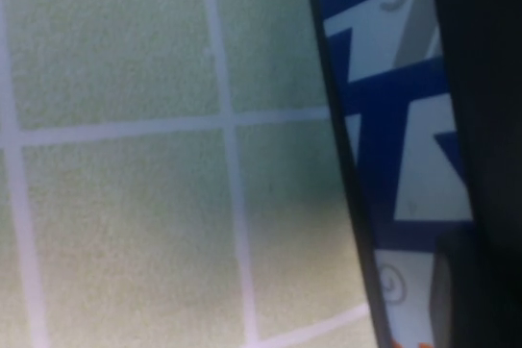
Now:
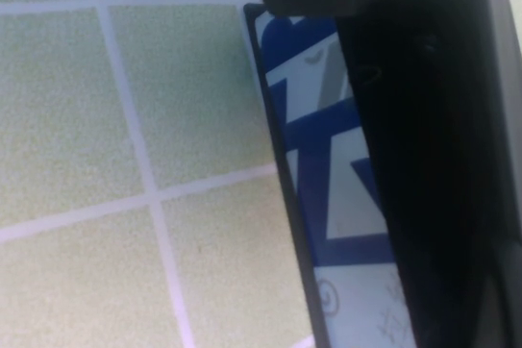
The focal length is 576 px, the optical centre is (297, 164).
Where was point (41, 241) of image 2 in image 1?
[104, 150]
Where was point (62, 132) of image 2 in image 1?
[138, 28]
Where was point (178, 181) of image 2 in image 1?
[255, 107]
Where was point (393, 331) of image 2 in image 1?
hidden
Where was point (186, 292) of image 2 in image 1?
[250, 233]
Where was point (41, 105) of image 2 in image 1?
out of view
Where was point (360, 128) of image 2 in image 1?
moved
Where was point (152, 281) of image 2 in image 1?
[217, 214]
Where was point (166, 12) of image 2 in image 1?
out of view
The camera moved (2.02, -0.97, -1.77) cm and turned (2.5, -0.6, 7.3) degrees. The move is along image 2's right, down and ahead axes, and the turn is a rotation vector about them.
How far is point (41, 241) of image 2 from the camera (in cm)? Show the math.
In image 1: (104, 150)
Lens distortion: small
Without the rotation = (104, 150) rotated by (-2.5, 0.6, -7.3) degrees = (112, 199)
Parallax in x = 112 - 41 = 71 px
Pixels from centre = 112 - 297 = -185 px
Depth = (focal length * move right - pixels from centre * move ahead) / parallax = (576 * 2.02 - (-185) * (-1.77)) / 71 = (1163.52 - 327.45) / 71 = 836.07 / 71 = 11.8 cm
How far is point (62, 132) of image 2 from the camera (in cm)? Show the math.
In image 1: (138, 28)
Lens distortion: small
Without the rotation = (138, 28) rotated by (-2.5, 0.6, -7.3) degrees = (132, 75)
Parallax in x = 132 - 62 = 70 px
Pixels from centre = 132 - 297 = -165 px
Depth = (focal length * move right - pixels from centre * move ahead) / parallax = (576 * 2.02 - (-165) * (-1.77)) / 70 = (1163.52 - 292.05) / 70 = 871.47 / 70 = 12.4 cm
